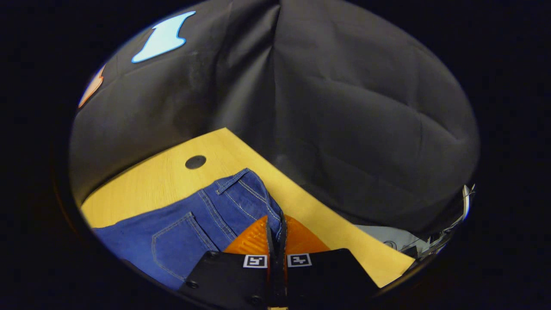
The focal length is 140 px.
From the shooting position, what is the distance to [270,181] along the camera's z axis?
0.924 ft

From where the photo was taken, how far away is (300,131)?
606 mm

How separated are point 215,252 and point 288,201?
189 millimetres

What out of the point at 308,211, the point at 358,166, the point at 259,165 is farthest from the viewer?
the point at 358,166

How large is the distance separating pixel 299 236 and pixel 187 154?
15.33 inches

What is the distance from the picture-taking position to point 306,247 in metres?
0.078

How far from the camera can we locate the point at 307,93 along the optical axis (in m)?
0.507

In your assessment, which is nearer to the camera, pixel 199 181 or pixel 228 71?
pixel 199 181

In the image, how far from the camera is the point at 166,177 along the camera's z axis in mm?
259

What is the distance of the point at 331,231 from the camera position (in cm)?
18.2

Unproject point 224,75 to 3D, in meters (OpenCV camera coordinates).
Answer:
(-0.181, -0.323, 0.370)

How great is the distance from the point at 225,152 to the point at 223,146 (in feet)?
0.132

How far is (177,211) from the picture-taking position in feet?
0.584

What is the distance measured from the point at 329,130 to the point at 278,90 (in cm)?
31.8

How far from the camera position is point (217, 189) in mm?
229

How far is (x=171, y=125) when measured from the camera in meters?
0.317

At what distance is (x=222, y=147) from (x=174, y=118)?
0.190 m

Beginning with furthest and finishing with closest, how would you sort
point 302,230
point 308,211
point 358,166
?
point 358,166
point 308,211
point 302,230

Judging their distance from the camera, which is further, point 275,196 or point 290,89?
point 290,89

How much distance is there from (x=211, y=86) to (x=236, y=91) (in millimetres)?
123

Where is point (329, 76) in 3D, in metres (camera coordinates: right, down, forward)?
(0.203, -0.352, 0.409)

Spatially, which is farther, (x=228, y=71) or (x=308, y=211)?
(x=228, y=71)

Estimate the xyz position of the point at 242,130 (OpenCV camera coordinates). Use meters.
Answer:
(-0.152, -0.142, 0.589)
